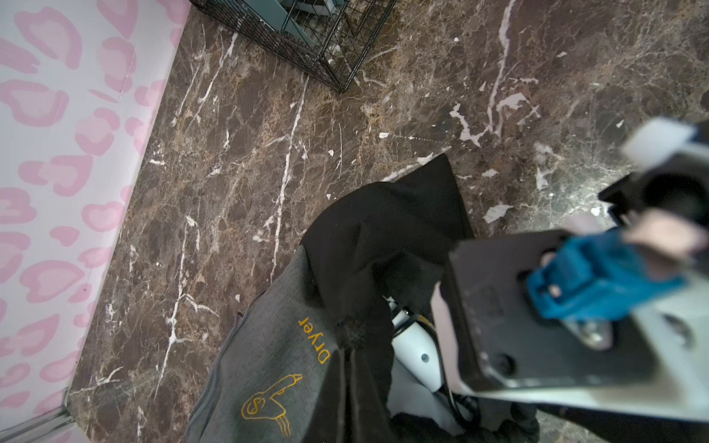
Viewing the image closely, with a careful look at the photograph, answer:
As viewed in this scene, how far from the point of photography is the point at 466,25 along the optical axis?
272 mm

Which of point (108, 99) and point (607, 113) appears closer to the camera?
point (607, 113)

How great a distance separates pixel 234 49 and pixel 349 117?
228 millimetres

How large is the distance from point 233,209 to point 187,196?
96mm

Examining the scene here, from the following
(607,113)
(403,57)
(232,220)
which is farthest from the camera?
(232,220)

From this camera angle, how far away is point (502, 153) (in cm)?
25.3

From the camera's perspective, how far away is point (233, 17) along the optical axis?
0.385 meters

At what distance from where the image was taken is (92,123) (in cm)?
39.8

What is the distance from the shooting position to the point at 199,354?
1.212 feet

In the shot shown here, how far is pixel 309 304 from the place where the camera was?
0.822ft

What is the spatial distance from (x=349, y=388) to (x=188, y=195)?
0.419 metres

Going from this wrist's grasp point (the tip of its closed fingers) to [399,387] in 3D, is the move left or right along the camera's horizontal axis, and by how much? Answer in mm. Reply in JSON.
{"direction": "right", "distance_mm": 39}

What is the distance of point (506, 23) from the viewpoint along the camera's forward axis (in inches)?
10.20

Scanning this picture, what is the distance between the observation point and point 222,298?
36.2 cm

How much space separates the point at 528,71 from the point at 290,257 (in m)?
0.326

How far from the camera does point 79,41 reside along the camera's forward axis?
14.05 inches

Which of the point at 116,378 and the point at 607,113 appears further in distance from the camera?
the point at 116,378

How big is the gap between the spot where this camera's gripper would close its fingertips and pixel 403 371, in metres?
0.126

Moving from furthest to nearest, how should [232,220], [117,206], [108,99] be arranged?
[117,206] > [108,99] > [232,220]

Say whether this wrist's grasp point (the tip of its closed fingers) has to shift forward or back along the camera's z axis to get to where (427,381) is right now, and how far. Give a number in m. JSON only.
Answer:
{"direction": "forward", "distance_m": 0.094}

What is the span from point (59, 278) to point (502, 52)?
73.1cm

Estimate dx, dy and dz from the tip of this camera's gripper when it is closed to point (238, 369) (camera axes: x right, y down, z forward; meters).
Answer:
(-0.102, 0.081, 0.139)

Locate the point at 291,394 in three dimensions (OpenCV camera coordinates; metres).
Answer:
(-0.055, 0.166, 0.254)

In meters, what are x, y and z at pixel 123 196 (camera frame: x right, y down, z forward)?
(-0.410, -0.041, 0.456)

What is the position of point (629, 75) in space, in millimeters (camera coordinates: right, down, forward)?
(255, -123, 223)

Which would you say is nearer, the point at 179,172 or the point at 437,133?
the point at 437,133

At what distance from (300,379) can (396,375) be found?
4.31 inches
